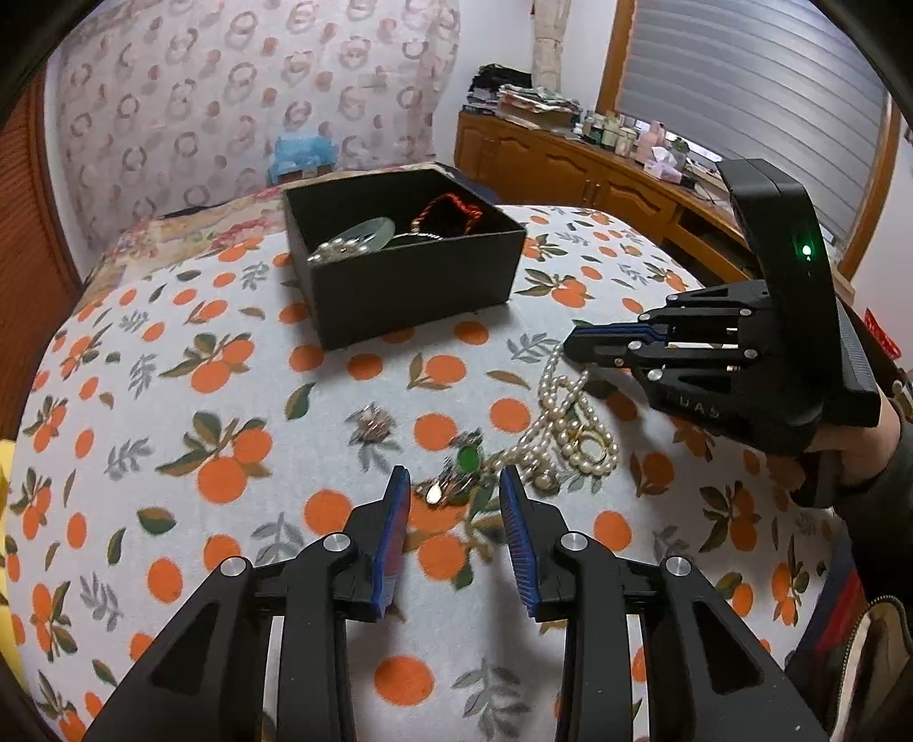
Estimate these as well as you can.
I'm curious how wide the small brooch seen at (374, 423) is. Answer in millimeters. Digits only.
19
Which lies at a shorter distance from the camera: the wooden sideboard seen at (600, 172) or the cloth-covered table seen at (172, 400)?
cloth-covered table
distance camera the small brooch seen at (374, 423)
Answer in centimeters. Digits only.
16.4
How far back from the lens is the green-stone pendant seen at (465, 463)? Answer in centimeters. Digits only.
15.7
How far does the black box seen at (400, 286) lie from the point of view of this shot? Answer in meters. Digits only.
0.179
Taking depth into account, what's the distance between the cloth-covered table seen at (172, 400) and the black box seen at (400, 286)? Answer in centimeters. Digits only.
14.8
